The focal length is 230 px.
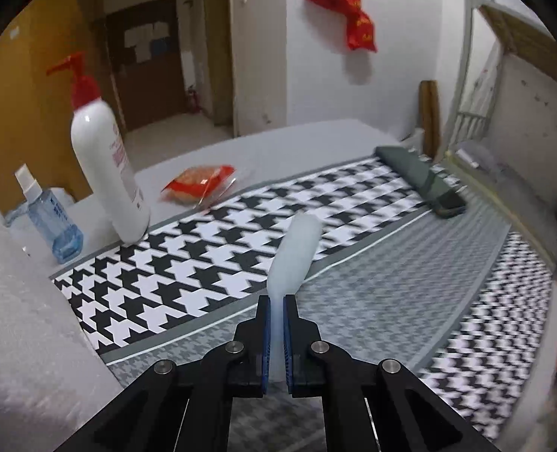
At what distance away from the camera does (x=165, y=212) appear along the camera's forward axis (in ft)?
0.796

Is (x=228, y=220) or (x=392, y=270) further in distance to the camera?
(x=228, y=220)

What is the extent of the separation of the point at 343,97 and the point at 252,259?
1441 millimetres

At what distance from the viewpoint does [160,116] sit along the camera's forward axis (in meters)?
2.969

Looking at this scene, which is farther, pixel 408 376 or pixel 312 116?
pixel 312 116

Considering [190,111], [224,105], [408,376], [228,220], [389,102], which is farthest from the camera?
[190,111]

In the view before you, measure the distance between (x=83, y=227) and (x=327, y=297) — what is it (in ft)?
1.026

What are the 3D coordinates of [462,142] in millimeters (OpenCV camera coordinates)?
(1180, -564, 1061)

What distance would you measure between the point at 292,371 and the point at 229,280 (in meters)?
0.124

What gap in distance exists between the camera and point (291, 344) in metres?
0.078

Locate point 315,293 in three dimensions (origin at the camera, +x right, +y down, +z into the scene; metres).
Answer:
(0.029, 0.052, 0.172)

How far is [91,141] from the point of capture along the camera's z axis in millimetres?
131

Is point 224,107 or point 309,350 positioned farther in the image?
point 224,107

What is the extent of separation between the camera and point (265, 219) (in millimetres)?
231

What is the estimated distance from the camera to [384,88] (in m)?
1.352

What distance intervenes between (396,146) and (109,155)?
40.2 cm

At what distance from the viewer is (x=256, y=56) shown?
3.927ft

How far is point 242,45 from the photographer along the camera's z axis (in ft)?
4.188

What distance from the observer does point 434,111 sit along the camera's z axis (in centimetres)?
159.7

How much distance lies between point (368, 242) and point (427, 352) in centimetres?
11.6

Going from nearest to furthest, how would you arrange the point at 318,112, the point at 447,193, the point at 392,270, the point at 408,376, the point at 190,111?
1. the point at 408,376
2. the point at 392,270
3. the point at 447,193
4. the point at 318,112
5. the point at 190,111

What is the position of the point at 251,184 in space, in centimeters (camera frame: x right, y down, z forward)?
(-3.2, -5.0, 27.3)

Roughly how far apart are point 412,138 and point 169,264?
2049 mm
